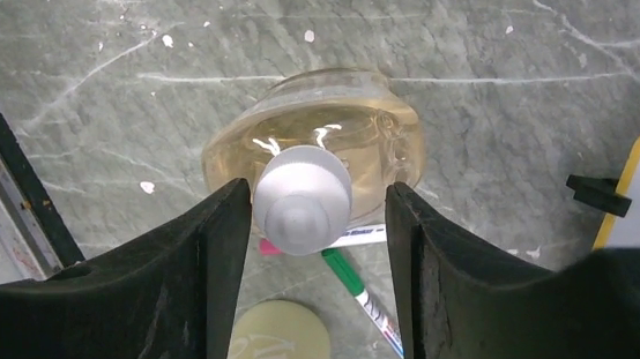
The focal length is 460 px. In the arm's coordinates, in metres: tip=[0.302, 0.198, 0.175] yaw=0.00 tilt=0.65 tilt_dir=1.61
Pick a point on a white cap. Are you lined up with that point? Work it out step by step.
White cap: pixel (302, 200)
Where the gripper would land, going straight down: (326, 184)
Gap right in the picture ≈ -0.006 m
Gap up in the picture ≈ 0.002 m
Picture right, in the arm's axes = (cos(yaw), sin(yaw)) = (cos(0.00), sin(0.00)) = (1.000, 0.000)
Picture up, in the arm's axes = (-sin(yaw), cos(yaw)) = (0.000, 1.000)
Move = gap right · picture right + gap up · picture up = -0.006 · (1.000, 0.000) + 0.002 · (0.000, 1.000) = (-0.006, 0.002) m
Target = tip + move = (0.302, 0.198) + (-0.006, 0.002) = (0.296, 0.200) m
Length of the move = √((-0.006)² + 0.002²) = 0.006 m
Lined up (within 0.02 m)? 0.006 < 0.02, so yes
